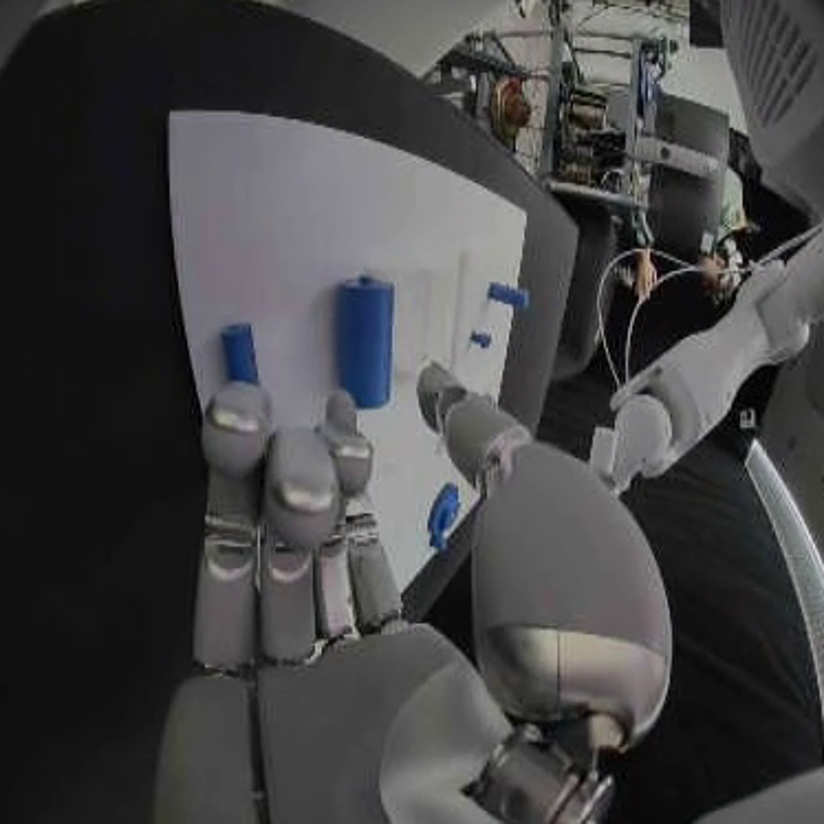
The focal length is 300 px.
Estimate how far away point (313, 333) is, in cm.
16.0
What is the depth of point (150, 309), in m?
0.092
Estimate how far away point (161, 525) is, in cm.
12.4
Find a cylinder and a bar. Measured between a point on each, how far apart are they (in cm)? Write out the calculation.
Cylinder: pixel (366, 340), depth ~ 15.9 cm
Bar: pixel (241, 351), depth ~ 11.5 cm
Gap across the image ~ 5.2 cm
Depth gap = 15.9 - 11.5 = 4.4 cm
Total distance = sqrt(gap across the image**2 + depth gap**2) = sqrt(5.2**2 + 4.4**2) = 6.8 cm
